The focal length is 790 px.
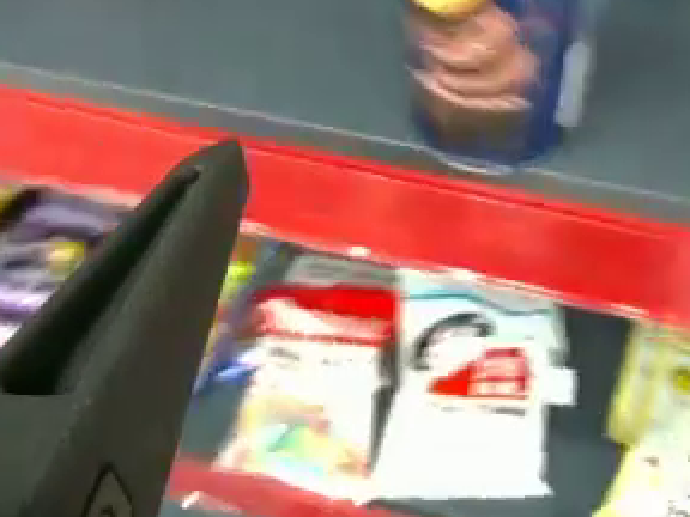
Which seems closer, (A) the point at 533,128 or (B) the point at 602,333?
(A) the point at 533,128

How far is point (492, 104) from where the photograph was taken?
256mm

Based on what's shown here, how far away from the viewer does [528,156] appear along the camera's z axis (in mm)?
276

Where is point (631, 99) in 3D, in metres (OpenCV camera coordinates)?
(0.115, -0.064, 0.303)

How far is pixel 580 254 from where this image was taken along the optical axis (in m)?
0.282

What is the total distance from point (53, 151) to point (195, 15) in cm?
8.5

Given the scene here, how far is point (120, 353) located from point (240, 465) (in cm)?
62.1

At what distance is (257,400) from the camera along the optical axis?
0.701m

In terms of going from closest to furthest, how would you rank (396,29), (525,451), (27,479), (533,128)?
1. (27,479)
2. (533,128)
3. (396,29)
4. (525,451)

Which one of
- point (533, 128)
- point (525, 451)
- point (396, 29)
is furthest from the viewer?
point (525, 451)

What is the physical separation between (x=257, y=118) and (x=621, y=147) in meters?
0.141

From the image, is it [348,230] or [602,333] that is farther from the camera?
[602,333]

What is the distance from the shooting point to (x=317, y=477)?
667 millimetres

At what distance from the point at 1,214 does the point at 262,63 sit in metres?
0.609

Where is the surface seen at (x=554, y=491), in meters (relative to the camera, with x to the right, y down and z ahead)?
(0.170, 0.188, 0.636)

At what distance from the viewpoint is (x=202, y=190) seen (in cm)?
11.2

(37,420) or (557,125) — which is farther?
(557,125)

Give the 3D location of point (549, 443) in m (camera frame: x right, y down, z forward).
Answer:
(0.172, 0.155, 0.659)

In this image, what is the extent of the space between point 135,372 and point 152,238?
0.020 metres

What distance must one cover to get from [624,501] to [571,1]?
488 millimetres

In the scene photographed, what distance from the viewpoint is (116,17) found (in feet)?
1.222

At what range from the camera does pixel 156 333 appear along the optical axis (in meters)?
0.098

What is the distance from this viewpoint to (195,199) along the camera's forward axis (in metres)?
0.110
